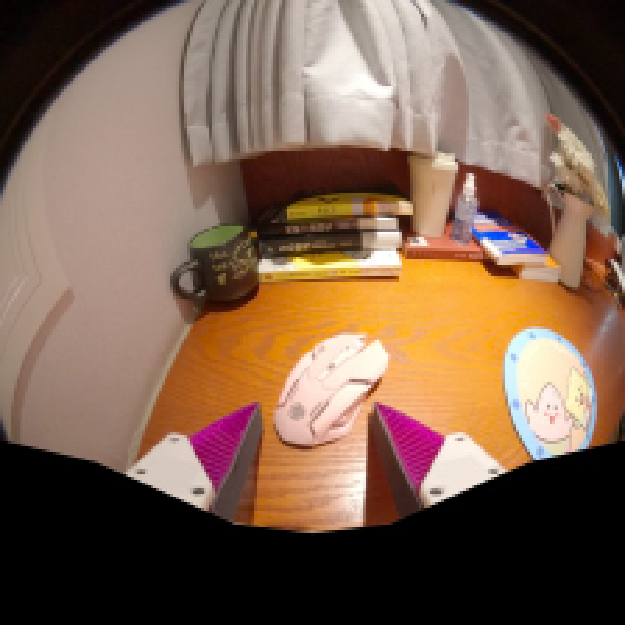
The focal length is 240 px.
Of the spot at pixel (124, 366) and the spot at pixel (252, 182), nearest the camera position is the spot at pixel (124, 366).
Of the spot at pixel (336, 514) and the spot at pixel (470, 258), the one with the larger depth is the spot at pixel (470, 258).
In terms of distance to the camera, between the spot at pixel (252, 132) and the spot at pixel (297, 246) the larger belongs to the spot at pixel (297, 246).
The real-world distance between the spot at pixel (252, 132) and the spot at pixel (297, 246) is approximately 19.2 cm.
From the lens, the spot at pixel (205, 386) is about 23.9 cm away.
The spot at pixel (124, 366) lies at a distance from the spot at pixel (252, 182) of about 45.3 cm.
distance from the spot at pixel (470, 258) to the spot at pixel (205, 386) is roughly 46.5 cm
